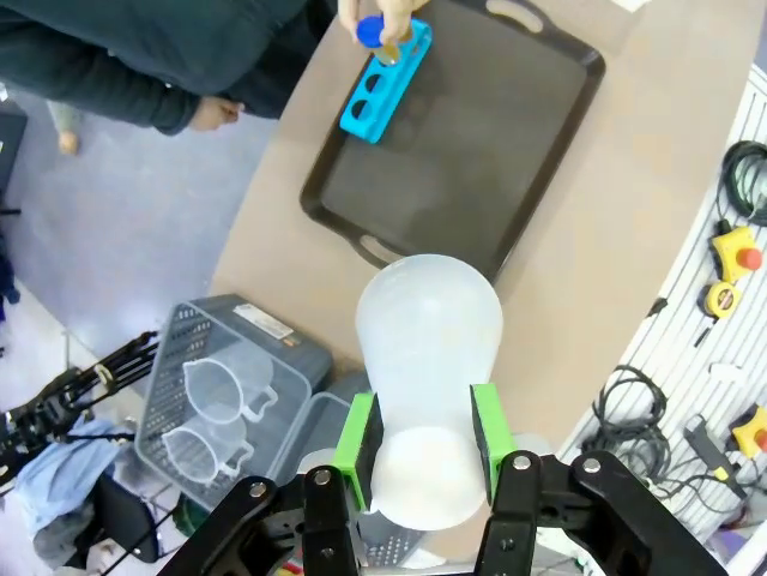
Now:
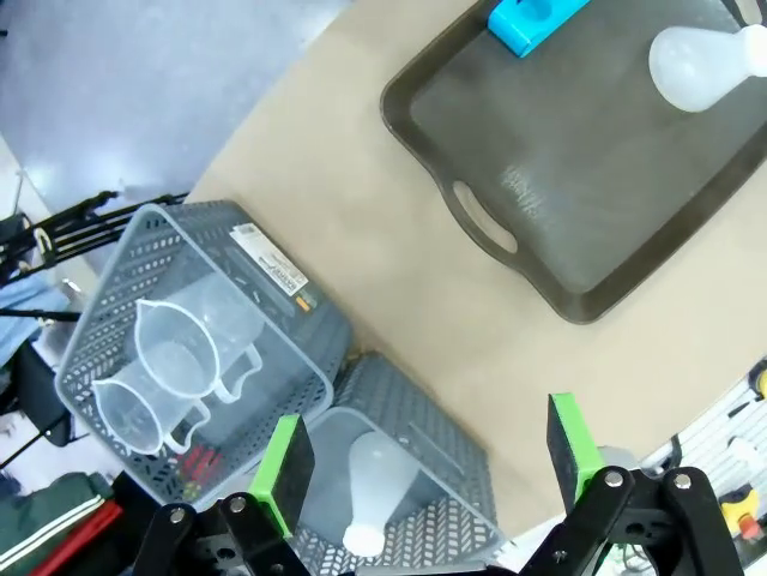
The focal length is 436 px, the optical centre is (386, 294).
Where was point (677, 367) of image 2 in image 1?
[584, 311]
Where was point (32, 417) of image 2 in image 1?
[120, 540]
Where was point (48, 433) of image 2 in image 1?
[136, 551]
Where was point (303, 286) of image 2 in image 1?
[289, 333]
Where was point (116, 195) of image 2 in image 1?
[156, 333]
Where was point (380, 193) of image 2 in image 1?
[321, 260]
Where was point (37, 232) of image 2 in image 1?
[97, 367]
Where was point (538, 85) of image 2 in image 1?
[394, 155]
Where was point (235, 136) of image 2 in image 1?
[224, 251]
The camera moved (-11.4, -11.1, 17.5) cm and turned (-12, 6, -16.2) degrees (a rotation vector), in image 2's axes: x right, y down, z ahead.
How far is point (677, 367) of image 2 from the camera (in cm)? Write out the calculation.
Same point in image 1: (584, 311)
Lens distortion: too large to triangulate
Depth: about 41.1 cm
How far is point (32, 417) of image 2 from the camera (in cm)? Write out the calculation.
Same point in image 1: (120, 540)
Lens distortion: too large to triangulate
Depth: about 136.6 cm
